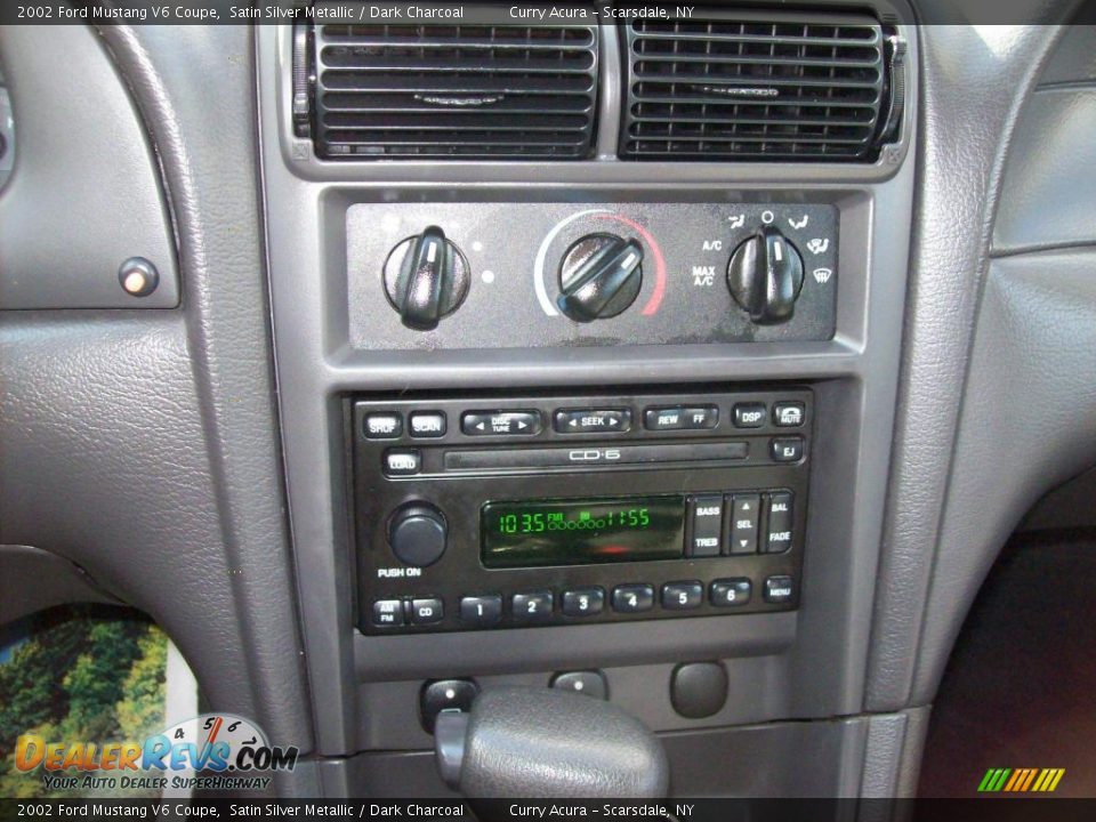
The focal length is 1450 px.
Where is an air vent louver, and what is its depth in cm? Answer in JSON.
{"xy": [454, 91], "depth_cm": 54.1}
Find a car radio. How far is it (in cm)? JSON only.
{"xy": [579, 507], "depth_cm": 61.7}
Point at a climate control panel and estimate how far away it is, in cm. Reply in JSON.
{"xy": [589, 274], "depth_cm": 57.9}
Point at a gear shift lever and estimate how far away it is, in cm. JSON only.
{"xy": [548, 749], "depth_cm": 56.7}
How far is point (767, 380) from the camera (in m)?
0.613
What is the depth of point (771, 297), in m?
0.590
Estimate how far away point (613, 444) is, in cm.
61.0
